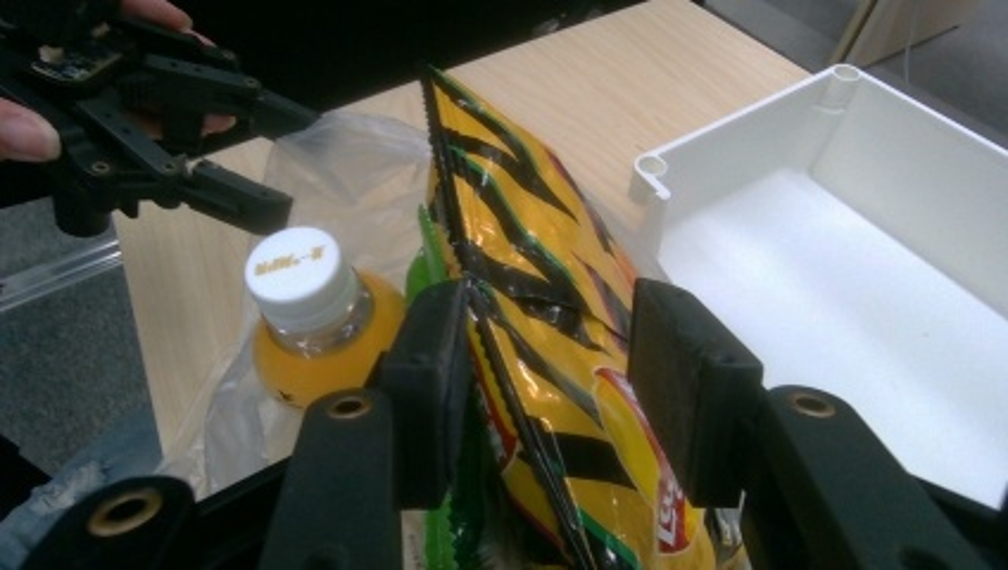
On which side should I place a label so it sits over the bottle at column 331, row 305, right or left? Left.
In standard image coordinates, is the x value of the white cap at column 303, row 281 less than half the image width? Yes.
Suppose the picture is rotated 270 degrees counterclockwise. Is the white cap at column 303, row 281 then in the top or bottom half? Top.
